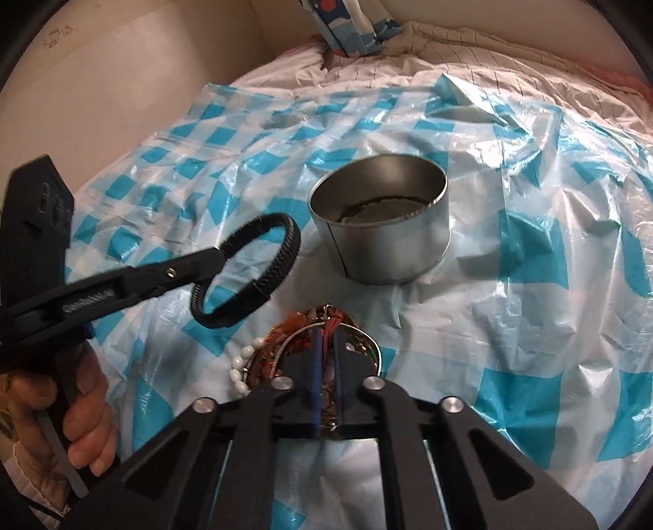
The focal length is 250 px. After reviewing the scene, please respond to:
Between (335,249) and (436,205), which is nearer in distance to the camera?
(436,205)

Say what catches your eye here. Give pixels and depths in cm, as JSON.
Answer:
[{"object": "blue-checked plastic sheet", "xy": [530, 326], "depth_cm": 10.7}]

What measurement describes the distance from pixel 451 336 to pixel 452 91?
16.45 inches

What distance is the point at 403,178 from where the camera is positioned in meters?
0.190

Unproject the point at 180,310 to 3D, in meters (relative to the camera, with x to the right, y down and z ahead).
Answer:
(-0.134, 0.033, 0.198)

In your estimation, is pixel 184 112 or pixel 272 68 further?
pixel 184 112

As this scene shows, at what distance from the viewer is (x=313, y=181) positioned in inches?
10.09

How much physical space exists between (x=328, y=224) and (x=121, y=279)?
11.7cm

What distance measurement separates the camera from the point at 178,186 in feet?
1.235

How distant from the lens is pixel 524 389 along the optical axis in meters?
0.094

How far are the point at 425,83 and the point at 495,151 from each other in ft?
0.975

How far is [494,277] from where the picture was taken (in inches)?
5.31

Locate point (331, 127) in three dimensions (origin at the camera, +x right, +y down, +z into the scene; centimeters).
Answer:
(0.5, -24.7, 37.6)

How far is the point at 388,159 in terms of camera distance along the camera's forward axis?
0.618 feet

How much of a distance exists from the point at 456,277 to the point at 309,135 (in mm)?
346

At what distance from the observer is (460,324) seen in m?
0.130

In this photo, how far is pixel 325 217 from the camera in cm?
19.0

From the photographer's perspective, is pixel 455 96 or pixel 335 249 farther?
pixel 455 96
